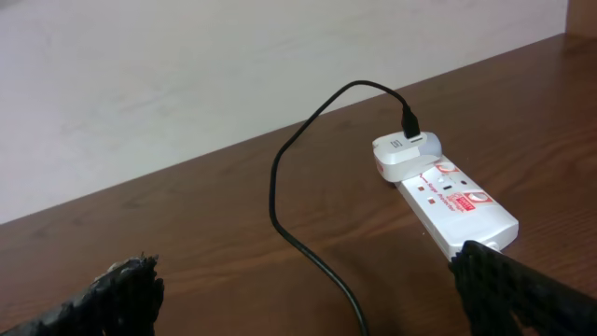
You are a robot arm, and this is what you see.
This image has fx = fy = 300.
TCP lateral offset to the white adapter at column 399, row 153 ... Right 11.0 centimeters
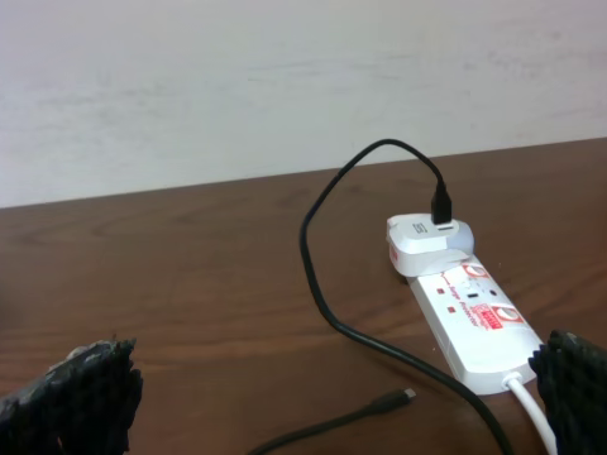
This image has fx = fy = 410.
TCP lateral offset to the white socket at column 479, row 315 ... Right 11.4 centimeters
